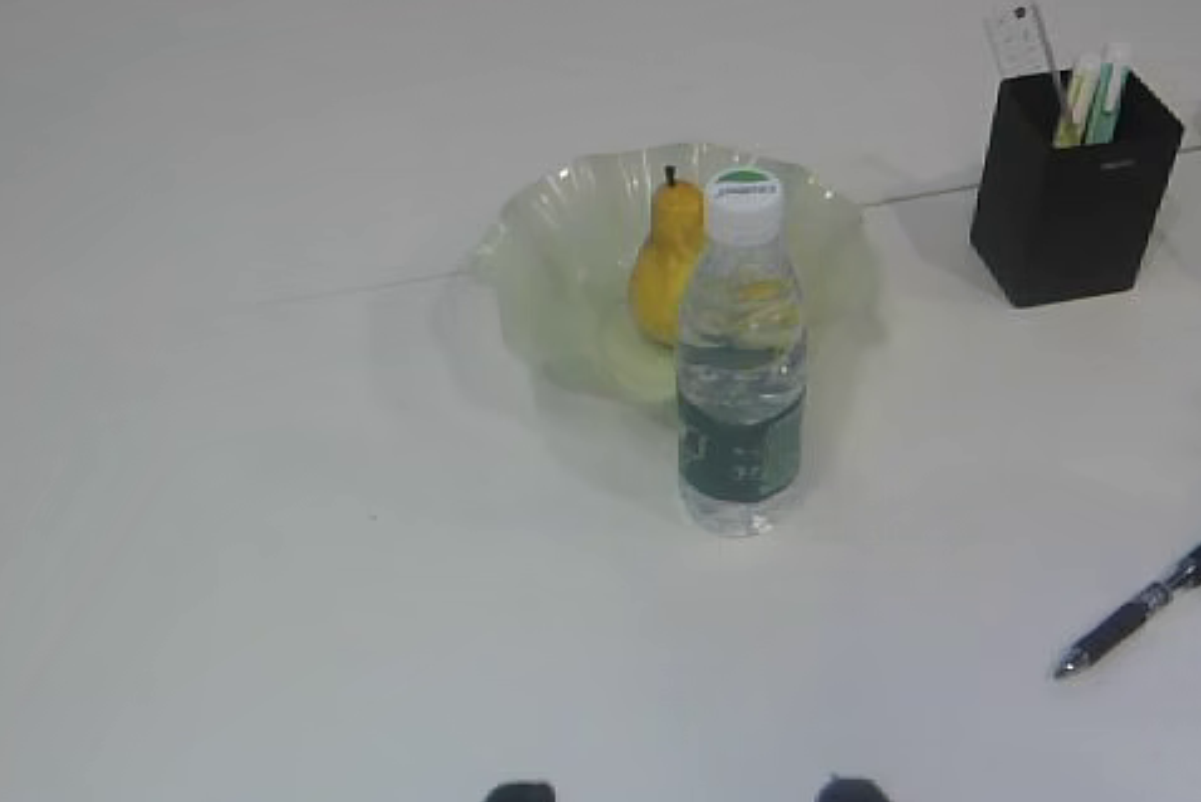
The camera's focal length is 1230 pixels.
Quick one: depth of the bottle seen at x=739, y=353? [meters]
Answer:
0.524
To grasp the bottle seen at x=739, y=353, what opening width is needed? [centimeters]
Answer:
5.6
